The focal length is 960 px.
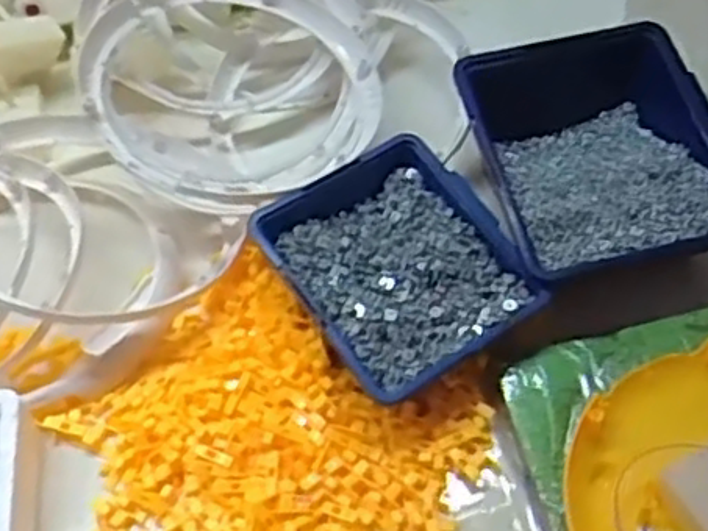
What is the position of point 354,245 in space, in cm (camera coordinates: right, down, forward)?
(0.0, -1.1, 56.3)

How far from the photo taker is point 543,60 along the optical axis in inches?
23.98

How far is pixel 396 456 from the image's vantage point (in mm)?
510

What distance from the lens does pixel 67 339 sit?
57.5 cm

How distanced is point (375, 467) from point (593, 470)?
4.44 inches

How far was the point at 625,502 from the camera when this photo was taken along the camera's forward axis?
0.46 meters

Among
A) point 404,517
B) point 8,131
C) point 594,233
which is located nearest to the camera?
point 404,517

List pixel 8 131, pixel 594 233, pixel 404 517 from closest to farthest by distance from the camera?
pixel 404 517, pixel 594 233, pixel 8 131

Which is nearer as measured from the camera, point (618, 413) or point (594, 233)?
point (618, 413)

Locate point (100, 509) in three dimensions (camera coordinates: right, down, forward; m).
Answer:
(-0.133, 0.128, 0.511)

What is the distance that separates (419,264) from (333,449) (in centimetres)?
11.7

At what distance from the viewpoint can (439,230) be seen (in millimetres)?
561

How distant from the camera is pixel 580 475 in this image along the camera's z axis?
1.587 ft

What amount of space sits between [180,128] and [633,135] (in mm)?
307

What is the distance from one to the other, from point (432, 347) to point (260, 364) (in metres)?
0.10

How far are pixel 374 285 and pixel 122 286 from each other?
0.530ft

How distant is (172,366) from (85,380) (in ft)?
0.16

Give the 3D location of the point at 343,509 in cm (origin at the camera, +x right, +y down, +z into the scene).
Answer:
(-0.6, 12.7, 49.8)

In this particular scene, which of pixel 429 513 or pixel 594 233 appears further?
pixel 594 233

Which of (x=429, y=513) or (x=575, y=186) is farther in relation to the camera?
(x=575, y=186)

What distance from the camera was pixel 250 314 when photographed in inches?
22.64

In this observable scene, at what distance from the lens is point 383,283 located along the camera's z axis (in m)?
0.55

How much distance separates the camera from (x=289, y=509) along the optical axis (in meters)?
0.49
